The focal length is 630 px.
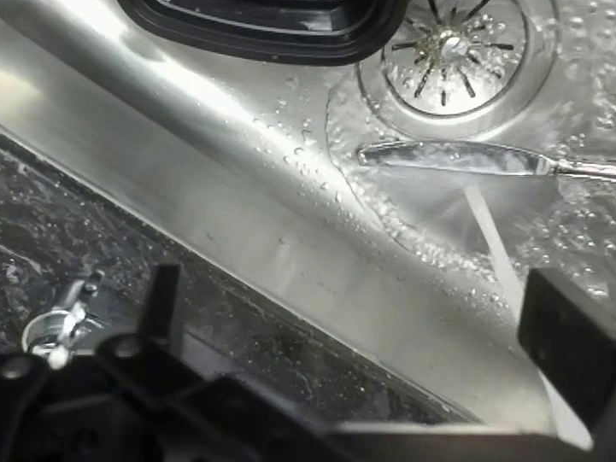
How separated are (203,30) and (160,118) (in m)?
0.064

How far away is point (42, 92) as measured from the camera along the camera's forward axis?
0.986 feet

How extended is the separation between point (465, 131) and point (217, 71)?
0.158m

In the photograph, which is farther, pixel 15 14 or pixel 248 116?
pixel 248 116

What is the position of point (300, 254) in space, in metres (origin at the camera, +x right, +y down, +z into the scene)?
(-0.005, 0.013, 0.360)

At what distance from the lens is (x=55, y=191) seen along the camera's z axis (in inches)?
10.28

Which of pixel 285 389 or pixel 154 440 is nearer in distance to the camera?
pixel 154 440

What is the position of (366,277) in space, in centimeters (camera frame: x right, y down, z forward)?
(3.6, 2.9, 40.3)

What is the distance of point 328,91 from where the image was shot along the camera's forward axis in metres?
0.384

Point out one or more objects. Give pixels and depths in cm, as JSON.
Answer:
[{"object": "sink", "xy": [173, 184], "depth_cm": 32.0}, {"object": "knife", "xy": [455, 154], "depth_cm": 40.7}, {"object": "black tub", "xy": [242, 39], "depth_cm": 31.7}, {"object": "drain", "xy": [455, 43], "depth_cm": 37.2}]

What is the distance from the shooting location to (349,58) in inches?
12.66

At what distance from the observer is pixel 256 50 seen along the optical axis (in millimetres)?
317

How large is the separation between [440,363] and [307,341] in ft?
0.456

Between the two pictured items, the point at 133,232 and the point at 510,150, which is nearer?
the point at 133,232

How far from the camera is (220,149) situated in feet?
1.225

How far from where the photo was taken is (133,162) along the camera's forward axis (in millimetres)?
310

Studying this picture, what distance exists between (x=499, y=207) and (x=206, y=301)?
0.223 meters

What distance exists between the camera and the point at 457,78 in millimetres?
383
